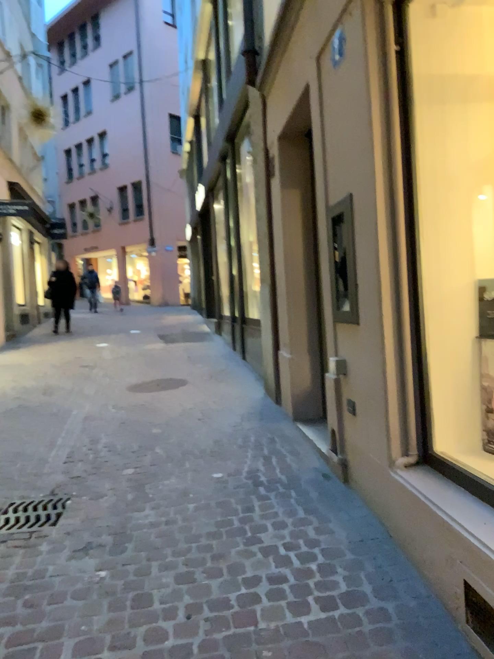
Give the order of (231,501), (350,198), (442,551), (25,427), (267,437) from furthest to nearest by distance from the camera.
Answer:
(25,427) > (267,437) > (231,501) > (350,198) > (442,551)

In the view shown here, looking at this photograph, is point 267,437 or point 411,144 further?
point 267,437

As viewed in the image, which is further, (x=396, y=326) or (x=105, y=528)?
(x=105, y=528)

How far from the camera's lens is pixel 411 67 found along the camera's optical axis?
7.83 ft

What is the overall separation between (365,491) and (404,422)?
1.91 ft

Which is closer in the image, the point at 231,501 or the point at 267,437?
the point at 231,501

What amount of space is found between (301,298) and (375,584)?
268 cm

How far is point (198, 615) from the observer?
2.04 m

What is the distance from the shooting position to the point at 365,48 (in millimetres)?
2391

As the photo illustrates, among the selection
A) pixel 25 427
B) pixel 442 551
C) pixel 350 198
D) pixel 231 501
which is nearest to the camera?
pixel 442 551

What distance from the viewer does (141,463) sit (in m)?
3.74

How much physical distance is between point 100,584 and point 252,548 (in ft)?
2.19

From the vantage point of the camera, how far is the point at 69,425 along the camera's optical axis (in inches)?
187

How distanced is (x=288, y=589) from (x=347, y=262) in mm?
1524

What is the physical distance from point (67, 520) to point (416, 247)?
226cm

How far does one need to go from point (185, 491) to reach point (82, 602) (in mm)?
1060

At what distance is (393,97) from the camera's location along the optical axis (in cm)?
238

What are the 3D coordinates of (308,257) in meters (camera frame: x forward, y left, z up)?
(4.27, -0.49, 0.50)

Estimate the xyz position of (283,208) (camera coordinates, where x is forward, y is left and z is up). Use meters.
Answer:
(4.52, -0.31, 0.94)

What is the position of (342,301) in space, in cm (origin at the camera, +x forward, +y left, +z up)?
(288, -51, 11)

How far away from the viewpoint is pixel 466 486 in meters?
2.05

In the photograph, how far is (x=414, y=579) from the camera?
2.15 metres

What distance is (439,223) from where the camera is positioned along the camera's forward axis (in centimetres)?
240
